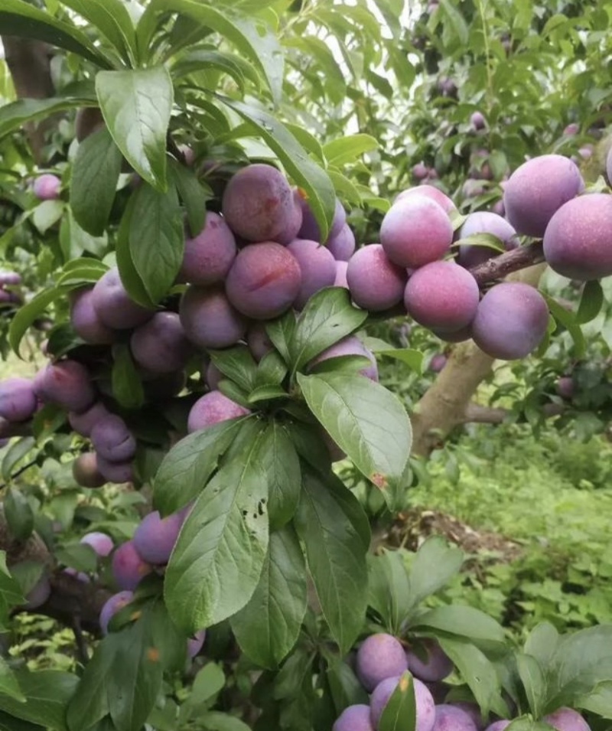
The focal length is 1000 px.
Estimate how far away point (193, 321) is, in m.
0.554
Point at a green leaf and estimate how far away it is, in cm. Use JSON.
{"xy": [220, 546], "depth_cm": 49.6}
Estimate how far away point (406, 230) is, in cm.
52.3
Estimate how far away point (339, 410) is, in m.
0.489
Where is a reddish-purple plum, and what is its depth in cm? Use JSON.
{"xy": [540, 192], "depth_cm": 50.4}
